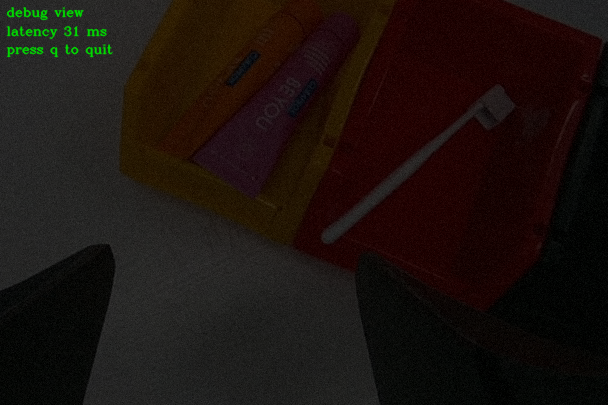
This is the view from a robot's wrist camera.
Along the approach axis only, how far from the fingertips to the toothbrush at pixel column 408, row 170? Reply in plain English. The toothbrush at pixel column 408, row 170 is 12.8 cm ahead.
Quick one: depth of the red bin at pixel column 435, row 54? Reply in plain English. 33.6 cm.
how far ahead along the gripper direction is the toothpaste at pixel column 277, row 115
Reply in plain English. Roughly 15.5 cm ahead of the tips.
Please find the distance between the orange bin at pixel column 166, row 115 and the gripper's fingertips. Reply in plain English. Something like 19.5 cm.
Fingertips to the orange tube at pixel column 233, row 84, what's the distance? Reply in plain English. Something like 18.7 cm.
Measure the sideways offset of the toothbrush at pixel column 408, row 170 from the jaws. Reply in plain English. Estimate: 10.4 cm right.
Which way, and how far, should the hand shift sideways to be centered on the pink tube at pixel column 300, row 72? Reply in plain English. About 3.6 cm right, I think.
